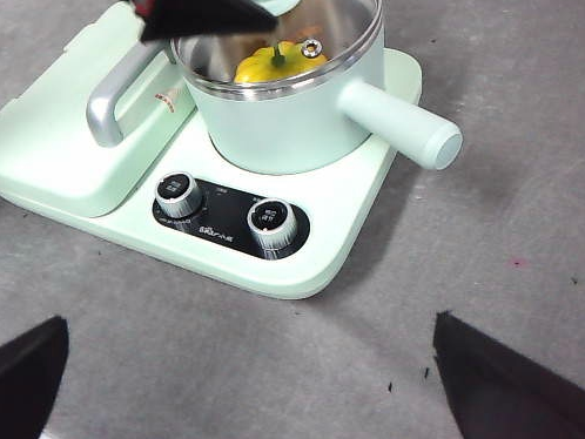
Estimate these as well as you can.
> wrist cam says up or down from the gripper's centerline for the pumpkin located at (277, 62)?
Up.
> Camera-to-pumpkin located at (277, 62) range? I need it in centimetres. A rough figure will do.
41 centimetres.
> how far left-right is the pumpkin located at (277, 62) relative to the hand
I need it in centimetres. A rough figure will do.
Right 2 centimetres.
